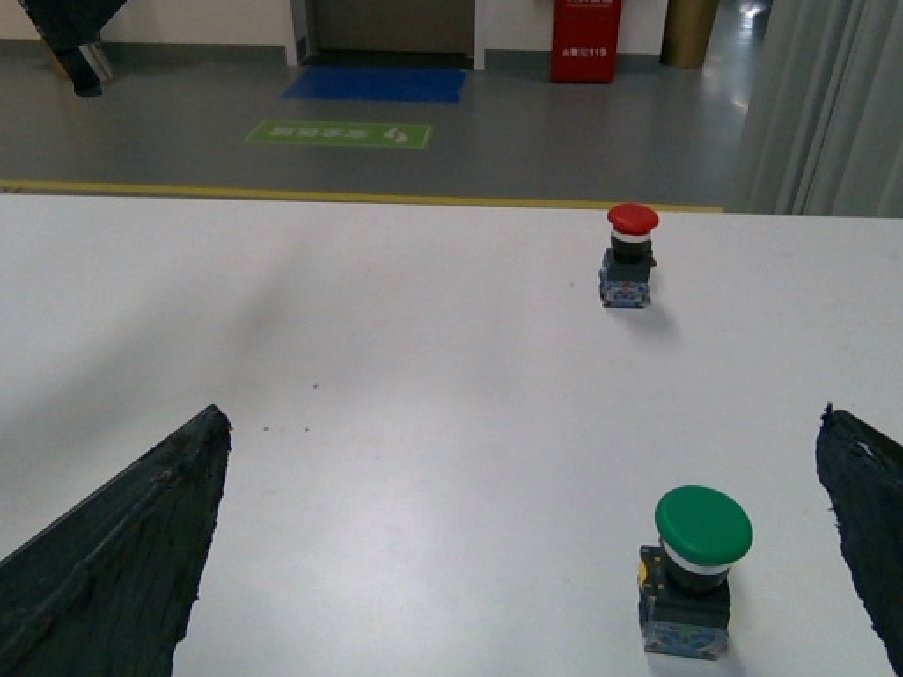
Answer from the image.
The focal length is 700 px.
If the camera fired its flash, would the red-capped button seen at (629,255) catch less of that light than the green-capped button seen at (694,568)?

yes

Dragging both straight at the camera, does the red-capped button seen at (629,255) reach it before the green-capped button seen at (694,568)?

no

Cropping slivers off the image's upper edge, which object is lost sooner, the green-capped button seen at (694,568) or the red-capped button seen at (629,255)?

the red-capped button

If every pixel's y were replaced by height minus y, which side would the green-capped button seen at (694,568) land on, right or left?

right

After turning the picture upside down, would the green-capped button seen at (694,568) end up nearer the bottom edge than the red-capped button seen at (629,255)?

no

